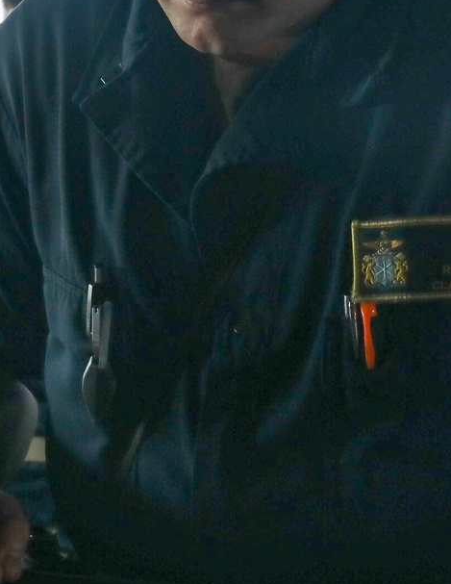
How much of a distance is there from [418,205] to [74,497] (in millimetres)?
400

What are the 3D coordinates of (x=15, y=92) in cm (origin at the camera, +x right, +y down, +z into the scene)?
(-20, -19, 111)

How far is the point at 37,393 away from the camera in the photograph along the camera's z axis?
1237 millimetres

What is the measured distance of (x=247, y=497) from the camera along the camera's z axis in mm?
942

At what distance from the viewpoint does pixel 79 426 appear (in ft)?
3.39

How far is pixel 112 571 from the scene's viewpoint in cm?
102

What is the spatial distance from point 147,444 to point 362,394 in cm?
19

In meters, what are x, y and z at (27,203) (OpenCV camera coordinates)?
(-0.19, -0.09, 1.13)

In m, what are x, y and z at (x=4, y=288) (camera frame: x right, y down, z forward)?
(-0.21, 0.00, 1.12)

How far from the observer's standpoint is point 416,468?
3.00ft

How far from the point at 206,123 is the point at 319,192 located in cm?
14

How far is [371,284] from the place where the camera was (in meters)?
0.94

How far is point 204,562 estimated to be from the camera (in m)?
0.97

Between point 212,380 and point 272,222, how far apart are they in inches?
5.5

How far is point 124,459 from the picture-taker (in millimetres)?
1000

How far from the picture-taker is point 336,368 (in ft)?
3.09

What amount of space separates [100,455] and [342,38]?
417 millimetres

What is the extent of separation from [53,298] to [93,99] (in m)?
0.19
